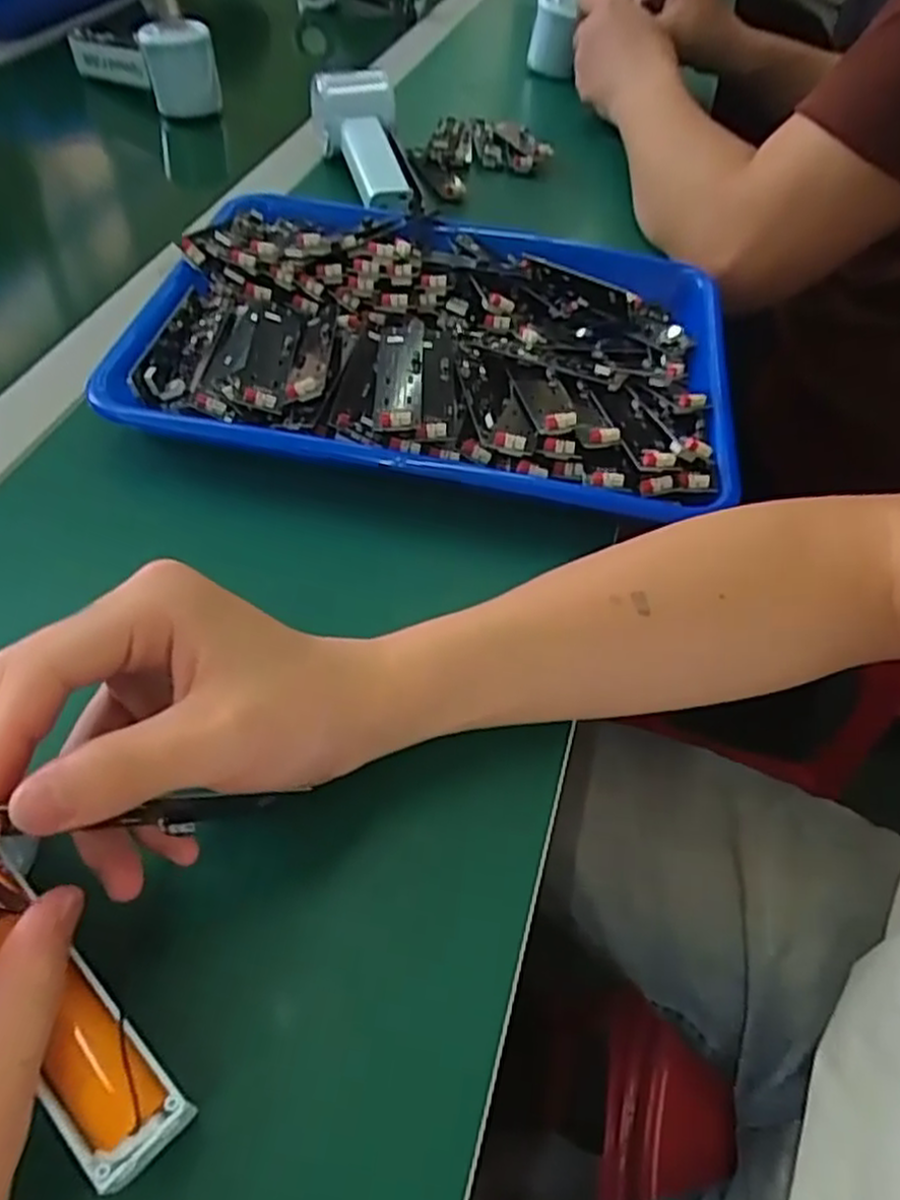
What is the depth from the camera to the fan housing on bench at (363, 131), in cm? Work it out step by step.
Edge pixels: (347, 71), (373, 206)
True span parallel to the image plane: about 10.5 cm
Span in pixels = sqrt((373 - 347)^2 + (206 - 71)^2) = 137 px
Focal length: about 770 px
Depth = focal length * true span / span in pixels = 770 * 10.5 / 137 = 59.0 cm
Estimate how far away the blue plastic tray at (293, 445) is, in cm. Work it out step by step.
Edge pixels: (95, 371), (741, 486)
True span parallel to the image plane: about 38.1 cm
Span in pixels = sqrt((741 - 95)^2 + (486 - 371)^2) = 656 px
Depth = focal length * true span / span in pixels = 770 * 38.1 / 656 = 44.7 cm
